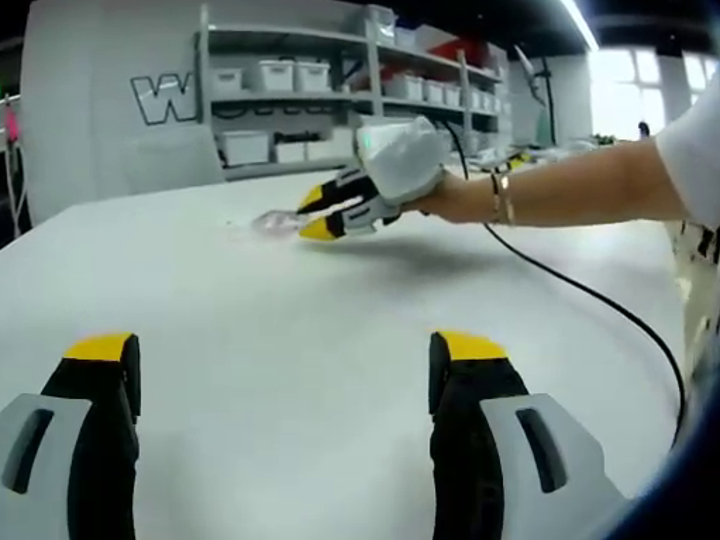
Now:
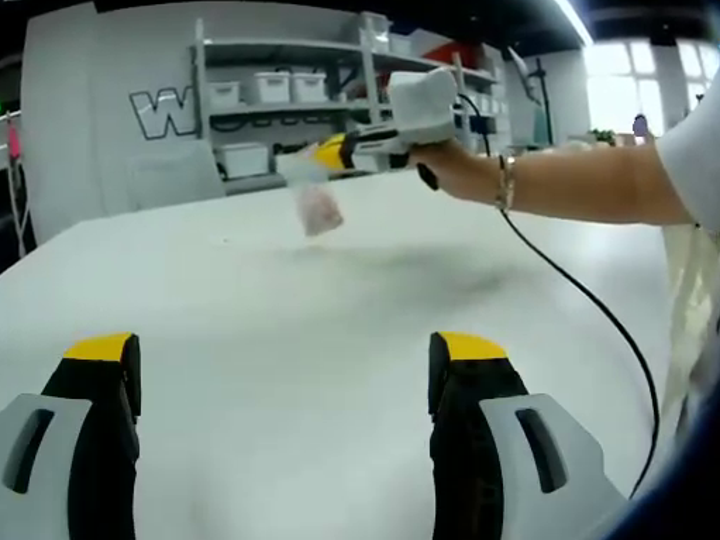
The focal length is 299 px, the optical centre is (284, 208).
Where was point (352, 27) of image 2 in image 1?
[358, 19]
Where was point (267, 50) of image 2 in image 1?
[271, 38]
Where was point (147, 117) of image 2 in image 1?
[147, 102]
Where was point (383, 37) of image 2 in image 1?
[389, 31]
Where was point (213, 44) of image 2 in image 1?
[217, 30]
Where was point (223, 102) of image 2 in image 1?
[225, 88]
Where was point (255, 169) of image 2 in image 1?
[256, 157]
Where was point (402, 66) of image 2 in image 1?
[406, 62]
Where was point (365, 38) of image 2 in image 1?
[371, 31]
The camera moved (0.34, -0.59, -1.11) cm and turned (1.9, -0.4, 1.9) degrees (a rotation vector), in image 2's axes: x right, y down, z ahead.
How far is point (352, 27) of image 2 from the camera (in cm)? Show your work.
Same point in image 1: (358, 19)
Lens distortion: too large to triangulate
Estimated depth ≈ 266.6 cm
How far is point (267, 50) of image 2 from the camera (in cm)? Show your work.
Same point in image 1: (271, 38)
Lens distortion: too large to triangulate
Estimated depth ≈ 231.5 cm
